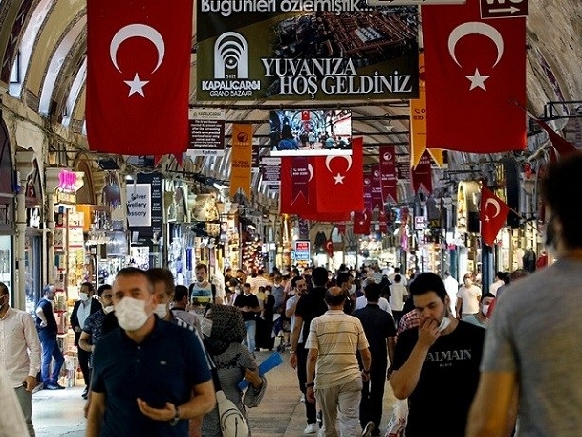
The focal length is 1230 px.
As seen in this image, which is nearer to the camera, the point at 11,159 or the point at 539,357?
the point at 539,357

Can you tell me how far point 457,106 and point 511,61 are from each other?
72 centimetres

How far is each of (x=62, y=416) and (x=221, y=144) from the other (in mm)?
11514

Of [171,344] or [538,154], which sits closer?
[171,344]

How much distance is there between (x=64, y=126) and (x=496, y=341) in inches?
864

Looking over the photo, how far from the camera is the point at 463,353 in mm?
5761

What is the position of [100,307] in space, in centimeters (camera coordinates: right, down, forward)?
(-237, 111, 1532)

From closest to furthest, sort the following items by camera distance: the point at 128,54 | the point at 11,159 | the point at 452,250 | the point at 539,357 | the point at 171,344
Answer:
the point at 539,357 < the point at 171,344 < the point at 128,54 < the point at 11,159 < the point at 452,250

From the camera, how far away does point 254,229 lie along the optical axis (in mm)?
59586

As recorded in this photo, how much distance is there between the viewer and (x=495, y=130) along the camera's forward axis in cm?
1256

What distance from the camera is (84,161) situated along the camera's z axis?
2614 cm

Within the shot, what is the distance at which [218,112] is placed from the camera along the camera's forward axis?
25675mm

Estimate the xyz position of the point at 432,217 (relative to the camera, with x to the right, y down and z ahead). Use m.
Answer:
(5.20, -0.04, 45.10)

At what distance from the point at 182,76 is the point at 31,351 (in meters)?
3.54

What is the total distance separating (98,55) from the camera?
12.0 metres

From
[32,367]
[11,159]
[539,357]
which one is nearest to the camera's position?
[539,357]

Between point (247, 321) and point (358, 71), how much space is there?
21.4 ft

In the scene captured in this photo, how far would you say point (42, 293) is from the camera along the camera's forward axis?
2219cm

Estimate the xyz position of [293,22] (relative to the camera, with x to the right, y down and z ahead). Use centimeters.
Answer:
(3, -231, 1450)

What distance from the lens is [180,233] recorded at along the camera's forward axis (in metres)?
37.4

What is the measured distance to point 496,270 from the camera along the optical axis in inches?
1252

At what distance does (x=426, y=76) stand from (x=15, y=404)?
8.43 meters

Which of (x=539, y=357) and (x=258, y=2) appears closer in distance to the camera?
(x=539, y=357)
